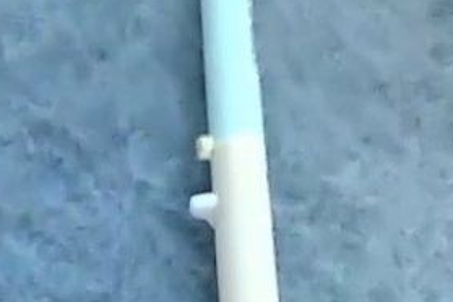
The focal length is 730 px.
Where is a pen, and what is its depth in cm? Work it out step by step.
Position in the image: (232, 137)
Endpoints: (208, 222), (272, 216)
Span in pixels = sqrt((272 - 208)**2 + (222 - 216)**2) = 64 px
Actual span ~ 1.4 cm
Distance from the camera = focal length * actual span / span in pixels = 730 * 1.4 / 64 = 16.0 cm
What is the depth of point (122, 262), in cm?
15.9
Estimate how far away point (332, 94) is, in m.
0.169
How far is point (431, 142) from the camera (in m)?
0.165
